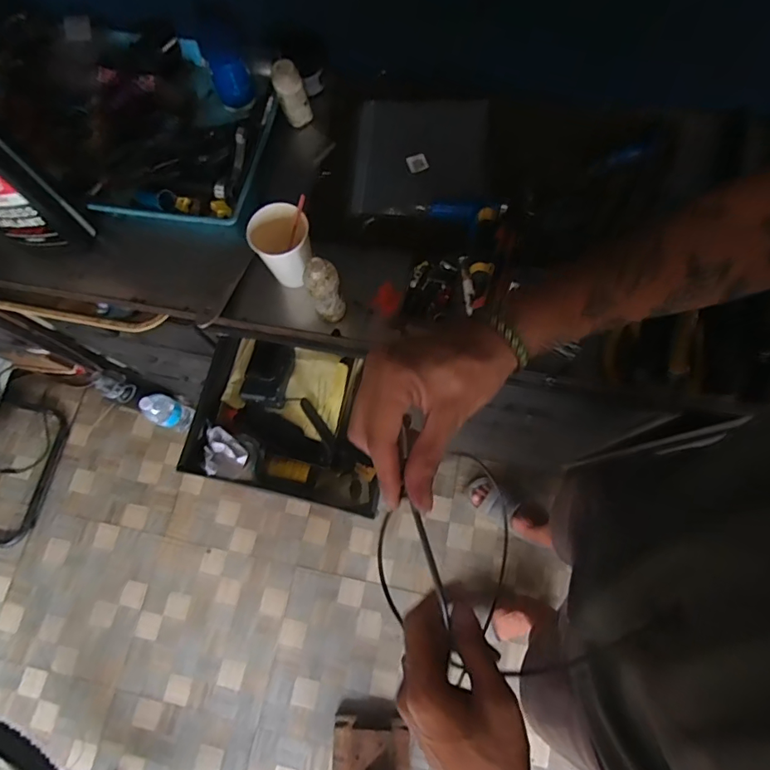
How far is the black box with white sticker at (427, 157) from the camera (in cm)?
68.4
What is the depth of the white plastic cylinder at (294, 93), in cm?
67.0
